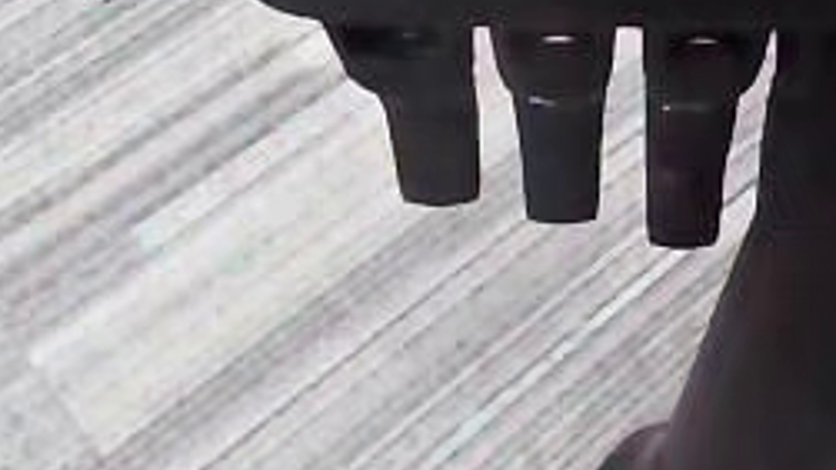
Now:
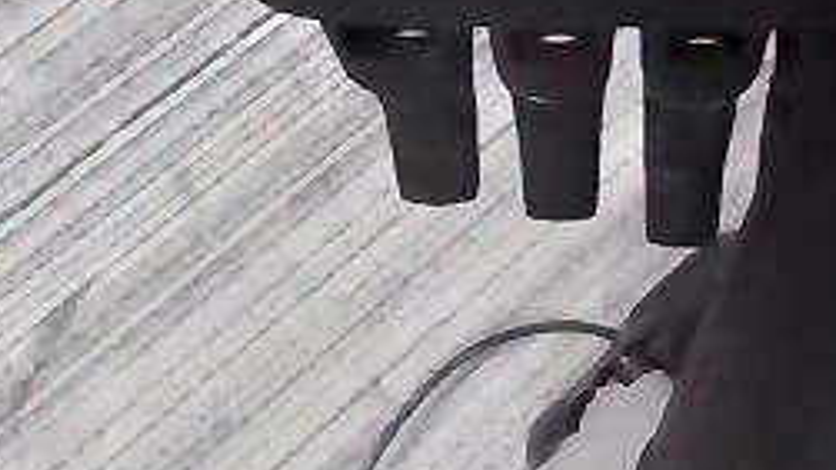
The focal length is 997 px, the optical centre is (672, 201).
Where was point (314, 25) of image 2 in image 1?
moved
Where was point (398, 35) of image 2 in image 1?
on the gripper
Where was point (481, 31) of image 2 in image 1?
on the gripper
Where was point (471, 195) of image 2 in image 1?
on the gripper
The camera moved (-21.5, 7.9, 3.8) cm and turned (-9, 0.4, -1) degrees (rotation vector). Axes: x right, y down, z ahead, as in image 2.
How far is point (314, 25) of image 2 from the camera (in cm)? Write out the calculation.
In image 1: it moved, so can't triangulate
Depth by eye ~ 6.1 cm
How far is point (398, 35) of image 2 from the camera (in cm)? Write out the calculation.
In image 1: it moves with the camera, so can't triangulate
Depth by eye ~ 6.3 cm
